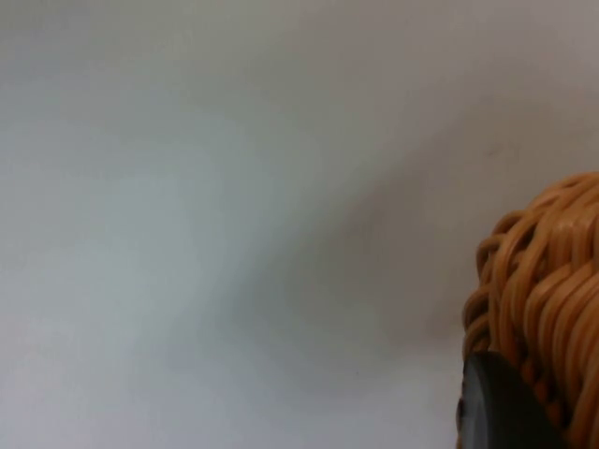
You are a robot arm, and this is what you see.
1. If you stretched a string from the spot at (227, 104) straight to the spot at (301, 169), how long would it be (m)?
Approximately 0.035 metres.
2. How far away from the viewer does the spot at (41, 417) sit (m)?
Approximately 0.184 metres.
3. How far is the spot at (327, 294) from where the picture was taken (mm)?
Approximately 220 millimetres.
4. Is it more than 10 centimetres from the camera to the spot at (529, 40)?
Yep.
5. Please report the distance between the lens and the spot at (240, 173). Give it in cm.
Approximately 18.9 centimetres.
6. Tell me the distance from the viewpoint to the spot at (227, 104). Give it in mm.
Approximately 181 millimetres.
